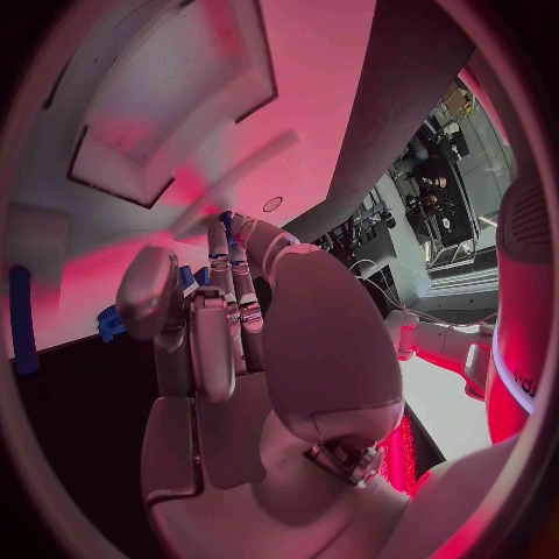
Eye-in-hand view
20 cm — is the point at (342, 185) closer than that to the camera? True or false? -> false
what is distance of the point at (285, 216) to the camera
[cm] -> 21.3 cm
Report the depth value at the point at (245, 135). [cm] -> 7.3 cm
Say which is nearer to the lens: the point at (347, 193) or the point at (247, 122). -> the point at (247, 122)
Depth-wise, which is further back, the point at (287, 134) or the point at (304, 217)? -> the point at (304, 217)
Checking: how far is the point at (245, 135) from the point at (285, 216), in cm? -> 14.4 cm
